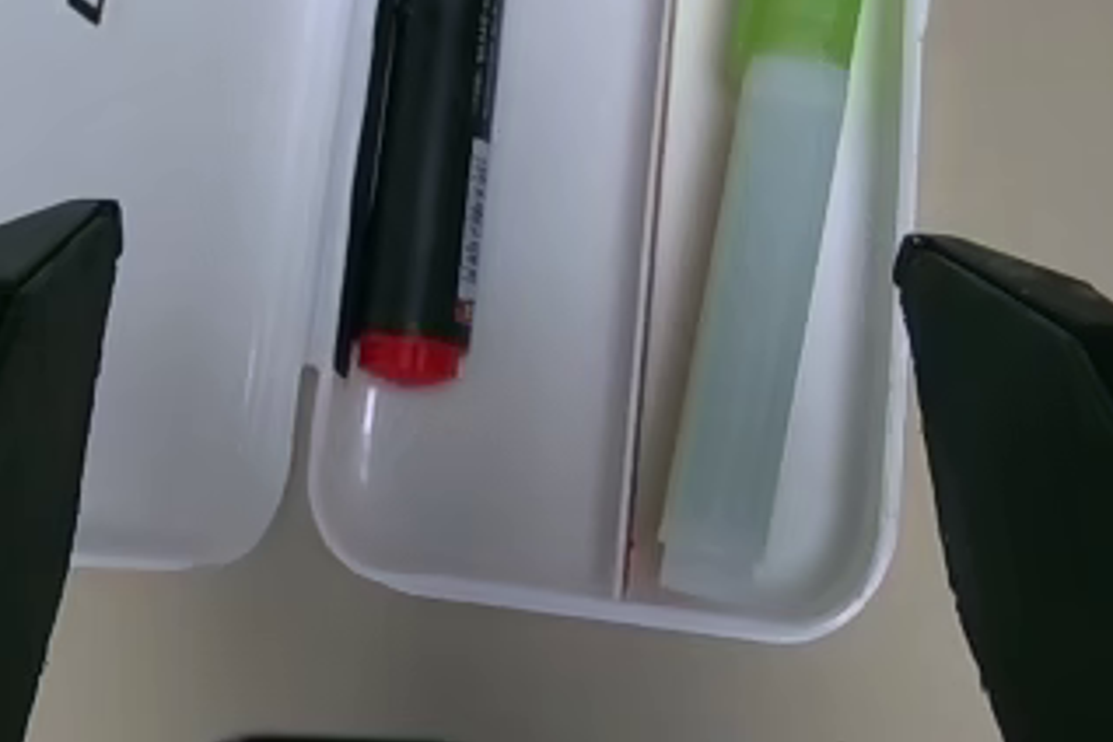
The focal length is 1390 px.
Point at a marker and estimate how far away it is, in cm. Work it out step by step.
Location: (442, 36)
Endpoints: (392, 17), (499, 28)
Size in pixels = √((499 - 392)² + (28 - 17)²) = 108 px
Actual size ≈ 1.7 cm
Distance from the camera = focal length × actual size / size in pixels = 1390 × 1.7 / 108 = 21.9 cm
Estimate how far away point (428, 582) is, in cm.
20.8
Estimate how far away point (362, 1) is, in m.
0.225
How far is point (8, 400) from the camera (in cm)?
9.2
